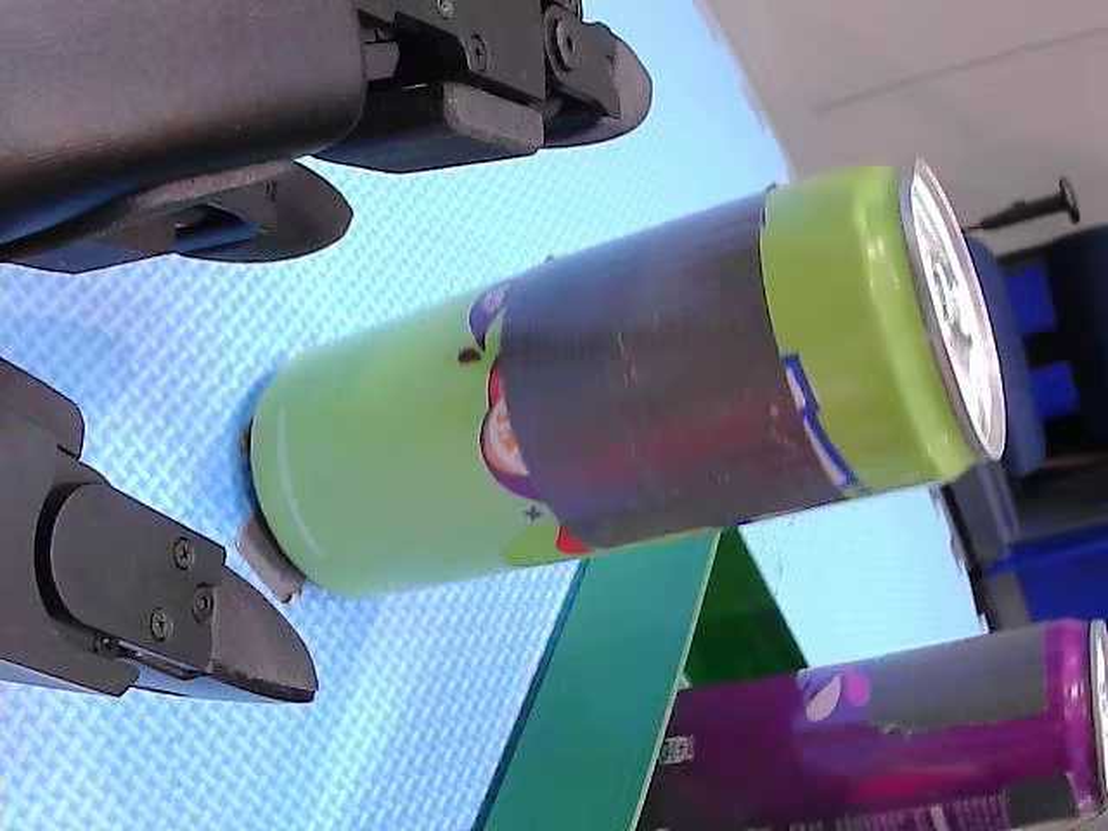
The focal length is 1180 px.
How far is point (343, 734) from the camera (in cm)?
24.4
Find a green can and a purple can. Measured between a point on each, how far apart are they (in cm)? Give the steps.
Green can: pixel (771, 354), depth ≈ 17.1 cm
Purple can: pixel (975, 734), depth ≈ 25.5 cm
Gap in the image plane ≈ 11.3 cm
Depth gap = 25.5 - 17.1 = 8.4 cm
Straight-line distance = √(gap in the image plane² + depth gap²) = √(11.3² + 8.4²) = 14.1 cm
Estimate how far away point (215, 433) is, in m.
0.23
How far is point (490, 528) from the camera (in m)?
0.21
